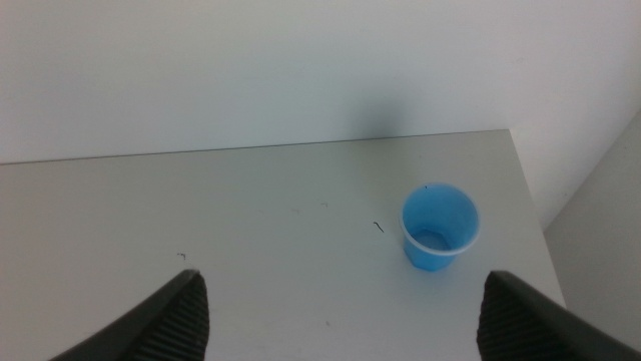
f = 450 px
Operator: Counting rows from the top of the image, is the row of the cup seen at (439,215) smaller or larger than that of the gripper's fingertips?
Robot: Smaller
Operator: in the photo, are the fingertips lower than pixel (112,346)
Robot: No
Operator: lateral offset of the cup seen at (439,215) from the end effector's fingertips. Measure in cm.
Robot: Right 11.2 cm
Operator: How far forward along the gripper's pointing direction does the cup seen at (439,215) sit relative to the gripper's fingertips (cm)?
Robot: 31.4 cm
